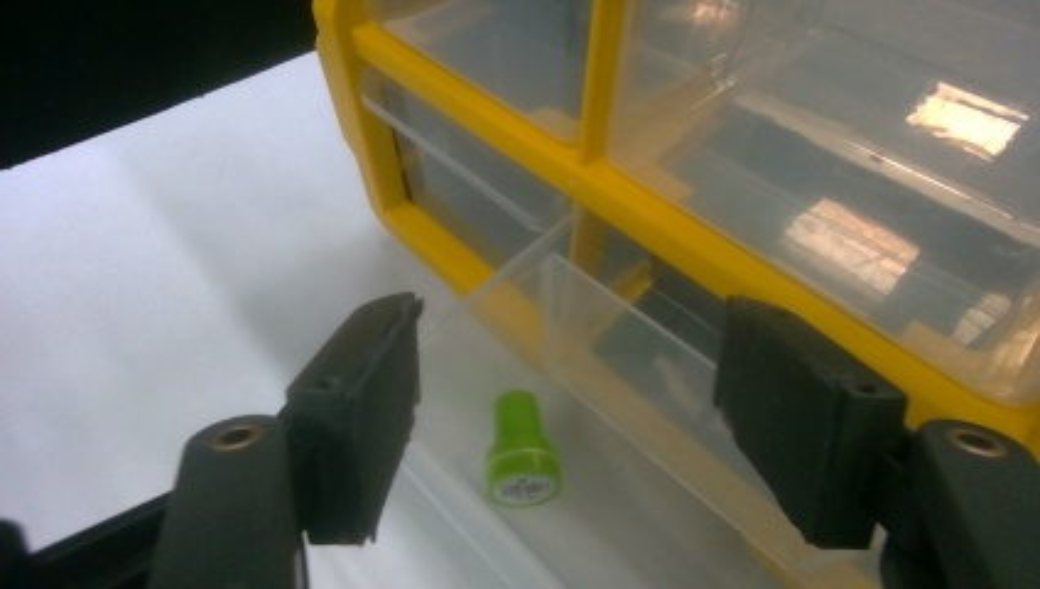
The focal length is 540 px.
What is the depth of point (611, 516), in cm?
21.2
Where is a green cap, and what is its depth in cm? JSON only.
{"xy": [526, 479], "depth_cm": 18.3}
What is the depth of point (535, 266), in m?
0.167
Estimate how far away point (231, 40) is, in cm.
39.8
